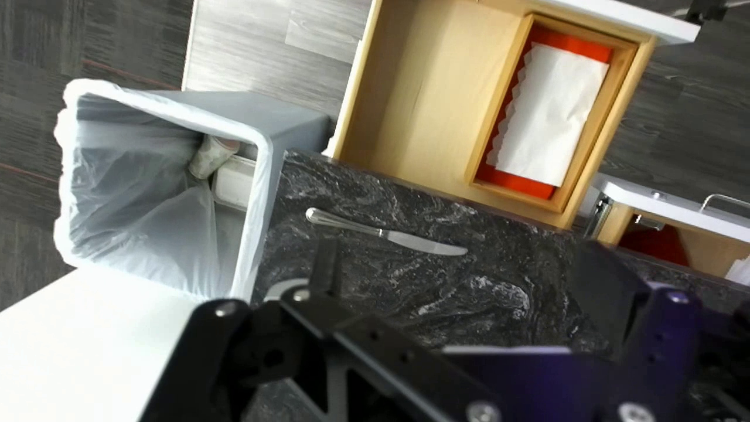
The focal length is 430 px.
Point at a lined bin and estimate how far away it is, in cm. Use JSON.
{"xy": [264, 153], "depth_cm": 75.6}
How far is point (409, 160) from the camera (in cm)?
72.7
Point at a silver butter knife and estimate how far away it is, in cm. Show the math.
Position in the image: (387, 234)
Opposite edges: (305, 213), (462, 255)
Size in the image = √((462 - 305)² + (255 - 213)²) = 163 px
Real size ≈ 22.8 cm
Distance from the camera = focal length × real size / size in the image = 430 × 22.8 / 163 = 60.1 cm
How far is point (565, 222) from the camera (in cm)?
65.2
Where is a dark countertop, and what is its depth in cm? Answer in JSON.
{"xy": [498, 275], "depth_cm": 60.7}
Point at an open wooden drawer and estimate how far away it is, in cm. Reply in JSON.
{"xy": [433, 87], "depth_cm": 68.8}
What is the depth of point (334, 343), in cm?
9.2
